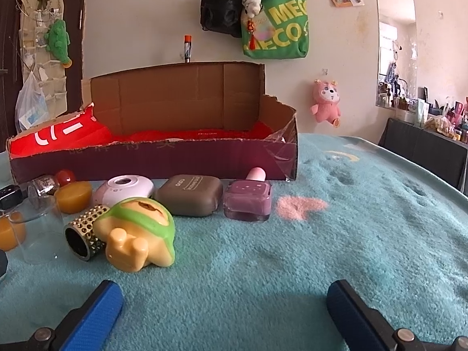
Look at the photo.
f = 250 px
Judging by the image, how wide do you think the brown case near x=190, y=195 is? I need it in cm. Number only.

4.9

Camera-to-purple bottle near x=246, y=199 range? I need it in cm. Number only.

17.6

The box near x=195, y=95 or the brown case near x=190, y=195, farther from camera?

box

